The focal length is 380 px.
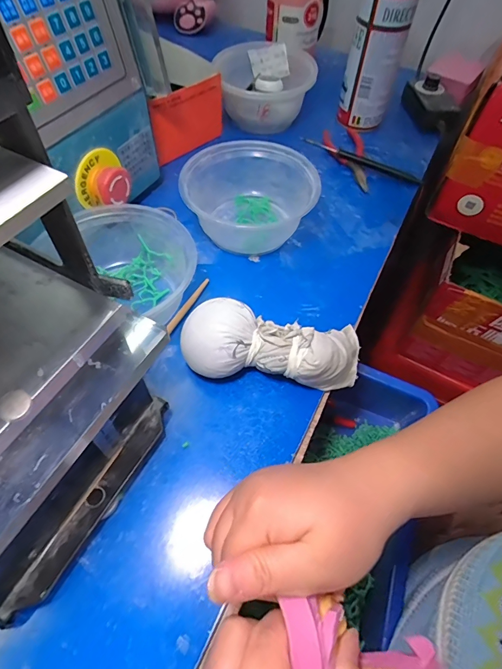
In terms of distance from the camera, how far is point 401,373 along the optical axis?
0.70 meters

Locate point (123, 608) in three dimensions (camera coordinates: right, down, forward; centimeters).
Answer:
(-7.8, 16.8, 23.2)

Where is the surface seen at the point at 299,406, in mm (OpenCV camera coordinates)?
(39, 59, 307)

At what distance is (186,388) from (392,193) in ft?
1.14

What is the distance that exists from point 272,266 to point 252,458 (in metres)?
0.20

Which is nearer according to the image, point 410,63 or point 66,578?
point 66,578

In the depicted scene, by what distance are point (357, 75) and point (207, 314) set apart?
0.39 metres

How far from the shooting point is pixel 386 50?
44.4 cm

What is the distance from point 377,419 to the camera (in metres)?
0.45

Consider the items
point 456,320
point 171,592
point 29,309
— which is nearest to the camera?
point 29,309

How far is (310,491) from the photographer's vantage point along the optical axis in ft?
0.65

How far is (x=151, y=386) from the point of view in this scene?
1.030ft

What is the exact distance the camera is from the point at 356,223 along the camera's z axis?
0.43 meters

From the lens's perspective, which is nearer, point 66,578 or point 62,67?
point 66,578

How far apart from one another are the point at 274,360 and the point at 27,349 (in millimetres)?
173

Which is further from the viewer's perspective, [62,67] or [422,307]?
[422,307]

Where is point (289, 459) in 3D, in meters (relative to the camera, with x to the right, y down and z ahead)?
(0.029, 0.095, 0.286)

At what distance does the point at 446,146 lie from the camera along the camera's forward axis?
1.694 feet

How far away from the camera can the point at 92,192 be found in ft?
1.16

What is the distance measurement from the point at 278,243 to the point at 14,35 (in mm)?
256

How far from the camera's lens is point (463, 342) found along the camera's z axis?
56.9 cm

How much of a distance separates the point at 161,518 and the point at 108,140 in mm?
327

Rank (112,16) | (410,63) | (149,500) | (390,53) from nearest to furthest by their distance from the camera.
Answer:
(149,500)
(112,16)
(390,53)
(410,63)
